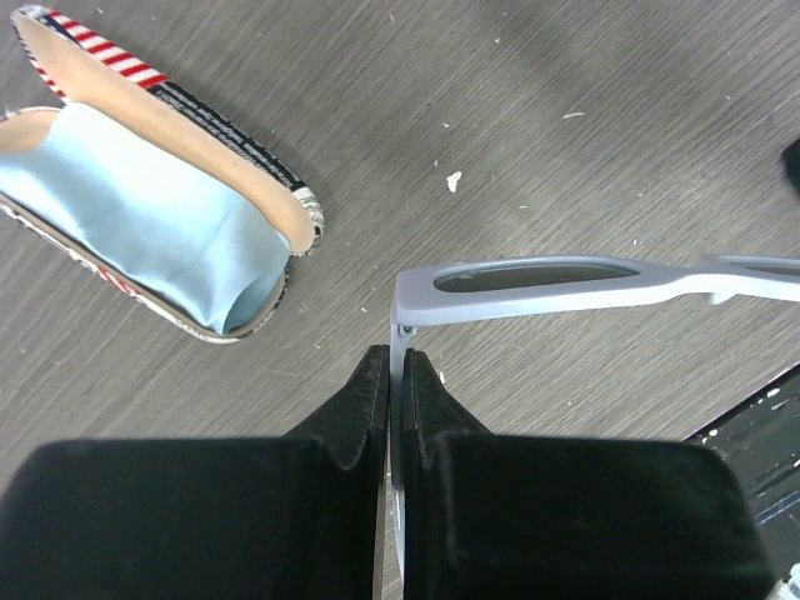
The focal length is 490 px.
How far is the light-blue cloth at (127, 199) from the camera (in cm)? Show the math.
Actual span ≈ 13.7 cm
Edges: (42, 143), (270, 292)
Span in pixels = √((270 − 42)² + (292 − 143)²) = 272 px
Distance = focal length × actual span ÷ span in pixels = 490 × 13.7 ÷ 272 = 24.7 cm
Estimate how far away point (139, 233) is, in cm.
23.9
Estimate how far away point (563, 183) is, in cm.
24.2
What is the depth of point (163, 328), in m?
0.281
